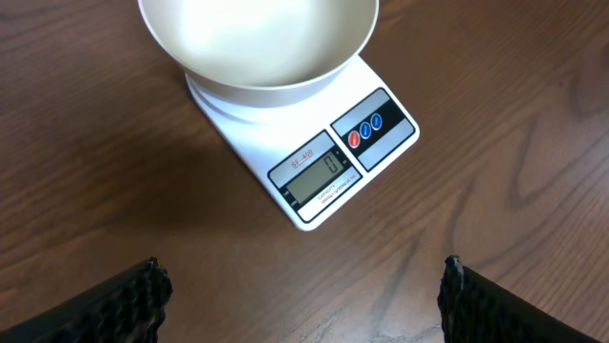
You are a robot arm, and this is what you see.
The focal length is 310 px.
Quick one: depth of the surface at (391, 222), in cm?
About 28.9 cm
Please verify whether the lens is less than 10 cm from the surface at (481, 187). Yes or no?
No
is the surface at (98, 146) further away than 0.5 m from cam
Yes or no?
No
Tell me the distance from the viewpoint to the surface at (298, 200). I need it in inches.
About 10.5 in
